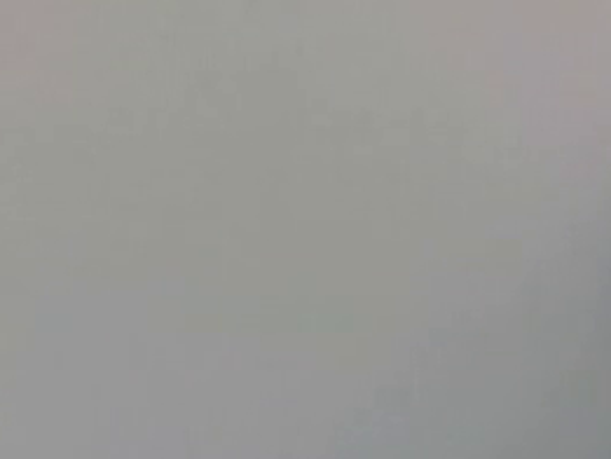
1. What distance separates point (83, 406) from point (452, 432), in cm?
roughly 15.4 centimetres
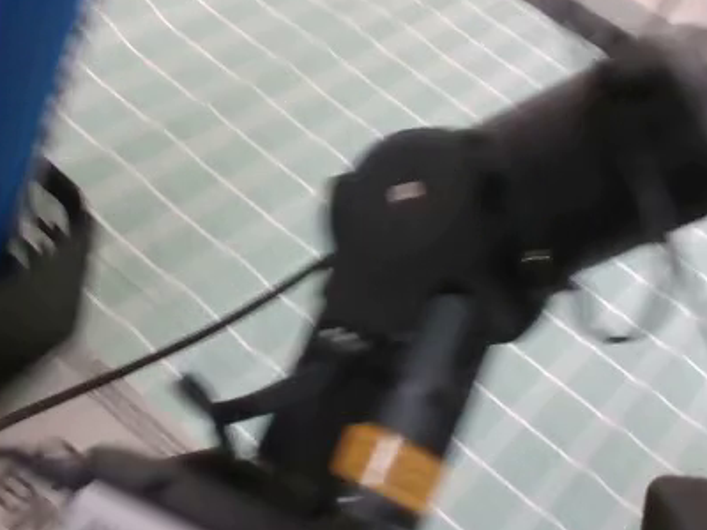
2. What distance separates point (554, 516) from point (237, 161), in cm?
roughly 32.6 centimetres
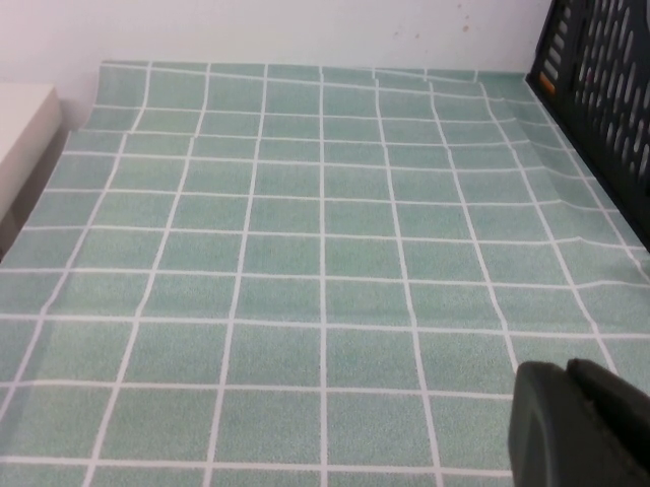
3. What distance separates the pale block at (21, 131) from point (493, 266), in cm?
roughly 37.1 centimetres
